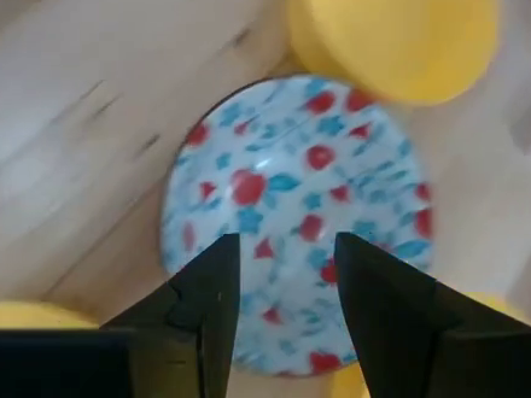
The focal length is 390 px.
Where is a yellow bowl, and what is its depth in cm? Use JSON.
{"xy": [394, 22], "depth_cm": 21.5}
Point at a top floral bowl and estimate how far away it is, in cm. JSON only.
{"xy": [297, 173], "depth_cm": 19.6}
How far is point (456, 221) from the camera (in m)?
0.25
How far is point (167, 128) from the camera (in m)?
0.19
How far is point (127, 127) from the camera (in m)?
0.19
